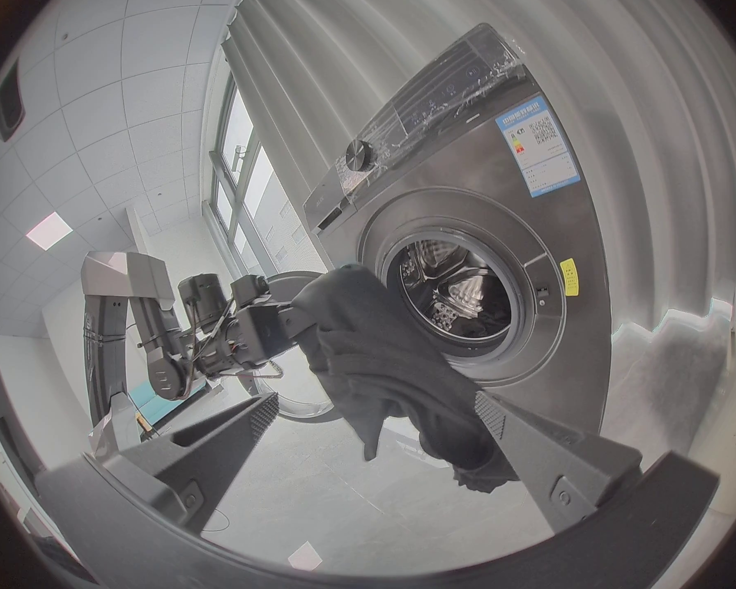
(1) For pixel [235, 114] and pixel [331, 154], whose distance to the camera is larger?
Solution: Pixel [235, 114].
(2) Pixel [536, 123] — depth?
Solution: 15.8 cm.
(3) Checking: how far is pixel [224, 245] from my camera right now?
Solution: 331.2 cm.
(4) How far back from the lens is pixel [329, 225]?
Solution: 52.1 cm.
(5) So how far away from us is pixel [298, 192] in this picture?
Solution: 114.4 cm.
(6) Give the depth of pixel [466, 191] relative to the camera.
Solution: 26.8 cm.
